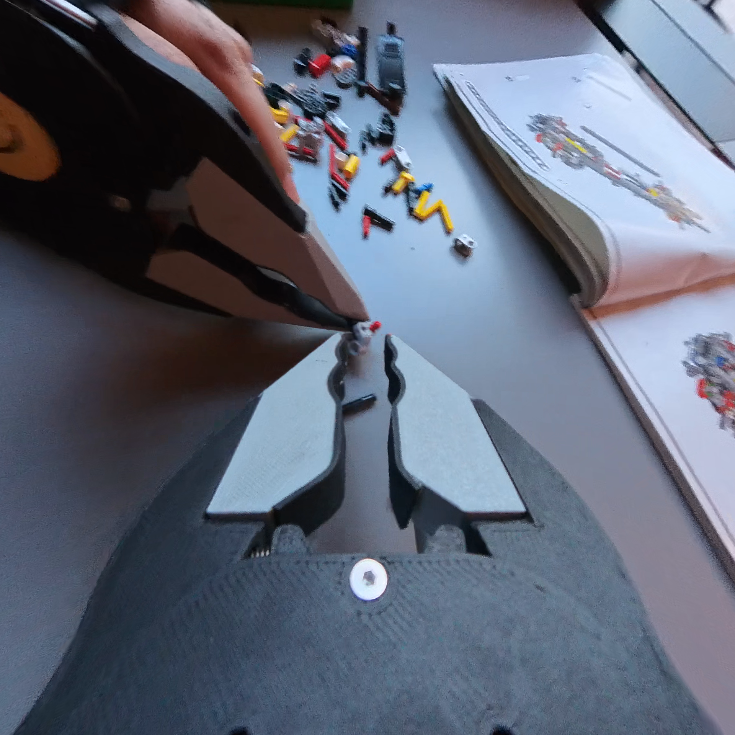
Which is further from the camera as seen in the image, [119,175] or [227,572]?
[119,175]

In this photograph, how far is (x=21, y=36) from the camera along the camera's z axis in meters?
0.076

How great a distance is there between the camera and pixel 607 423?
18.5cm

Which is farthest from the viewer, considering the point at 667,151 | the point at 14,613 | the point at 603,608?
the point at 667,151

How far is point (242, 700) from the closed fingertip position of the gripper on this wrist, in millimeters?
128

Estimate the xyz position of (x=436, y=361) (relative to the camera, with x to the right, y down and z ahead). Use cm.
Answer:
(4.2, -0.4, 18.8)

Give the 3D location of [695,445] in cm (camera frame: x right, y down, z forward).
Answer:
(19.2, 4.5, 18.1)

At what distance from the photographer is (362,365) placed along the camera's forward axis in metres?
0.183

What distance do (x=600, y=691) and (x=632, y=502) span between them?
17.9 cm

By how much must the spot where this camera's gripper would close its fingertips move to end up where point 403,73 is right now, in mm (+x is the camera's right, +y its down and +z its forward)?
(32, -248, 122)

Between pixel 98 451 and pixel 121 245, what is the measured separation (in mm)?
102

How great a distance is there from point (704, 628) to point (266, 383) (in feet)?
0.836

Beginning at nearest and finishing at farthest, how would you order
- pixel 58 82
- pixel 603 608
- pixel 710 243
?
pixel 603 608
pixel 58 82
pixel 710 243

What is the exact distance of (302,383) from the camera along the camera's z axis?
10.2 cm

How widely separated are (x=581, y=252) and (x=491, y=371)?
97 mm

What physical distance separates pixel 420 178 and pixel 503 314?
12.6 cm

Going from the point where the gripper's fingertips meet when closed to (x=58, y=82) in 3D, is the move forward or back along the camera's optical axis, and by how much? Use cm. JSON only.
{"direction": "back", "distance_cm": 7.0}

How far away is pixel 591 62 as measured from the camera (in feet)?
1.027

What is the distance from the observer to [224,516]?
63 millimetres

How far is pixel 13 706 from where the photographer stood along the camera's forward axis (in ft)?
0.392

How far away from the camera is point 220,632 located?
4.4cm

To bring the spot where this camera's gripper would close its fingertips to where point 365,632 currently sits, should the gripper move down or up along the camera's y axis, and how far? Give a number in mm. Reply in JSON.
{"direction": "down", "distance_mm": 52}

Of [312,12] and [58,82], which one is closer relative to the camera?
[58,82]

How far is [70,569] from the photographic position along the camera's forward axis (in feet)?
0.445

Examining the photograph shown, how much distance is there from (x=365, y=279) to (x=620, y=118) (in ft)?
0.968

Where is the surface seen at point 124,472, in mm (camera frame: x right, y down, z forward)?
(-119, 51, 151)

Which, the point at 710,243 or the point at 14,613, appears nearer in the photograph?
the point at 14,613
